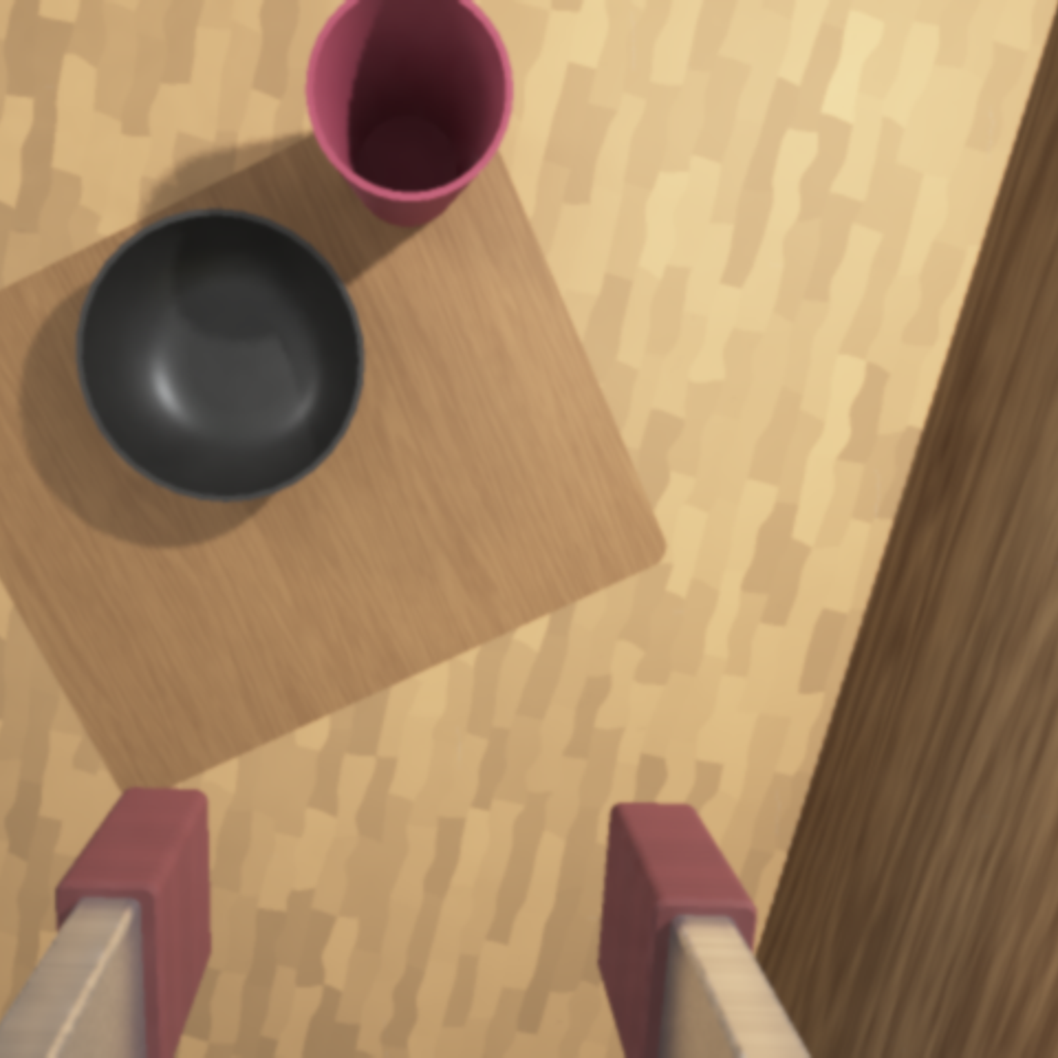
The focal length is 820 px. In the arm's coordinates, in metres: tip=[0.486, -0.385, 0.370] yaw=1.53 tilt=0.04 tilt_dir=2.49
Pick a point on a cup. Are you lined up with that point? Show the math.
Cup: pixel (408, 102)
Where the gripper would land: (401, 507)
Gap right in the image ≈ -0.002 m
Gap up in the image ≈ 0.207 m
Image right, in the arm's axes = (cos(yaw), sin(yaw)) = (cos(1.53), sin(1.53)) = (0.041, 0.999)
Image up, in the arm's axes = (-sin(yaw), cos(yaw)) = (-0.999, 0.041)
Move = gap right × image right + gap up × image up = -0.002 × (0.041, 0.999) + 0.207 × (-0.999, 0.041) = (-0.207, 0.006) m
New position = tip + move = (0.486, -0.385) + (-0.207, 0.006) = (0.279, -0.379) m
Length of the move = √((-0.207)² + 0.006²) = 0.207 m
Lined up (within 0.02 m)? 0.207 ≥ 0.02, so no
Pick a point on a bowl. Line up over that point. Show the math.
Bowl: pixel (221, 355)
Where the gripper would land: (401, 507)
Gap right in the image ≈ -0.099 m
Gap up in the image ≈ 0.079 m
Image right, in the arm's axes = (cos(yaw), sin(yaw)) = (cos(1.53), sin(1.53)) = (0.041, 0.999)
Image up, in the arm's axes = (-sin(yaw), cos(yaw)) = (-0.999, 0.041)
Move = gap right × image right + gap up × image up = -0.099 × (0.041, 0.999) + 0.079 × (-0.999, 0.041) = (-0.083, -0.096) m
New position = tip + move = (0.486, -0.385) + (-0.083, -0.096) = (0.403, -0.481) m
Length of the move = √((-0.083)² + (-0.096)²) = 0.127 m
Lined up before the move (within 0.02 m)? 0.127 ≥ 0.02, so no
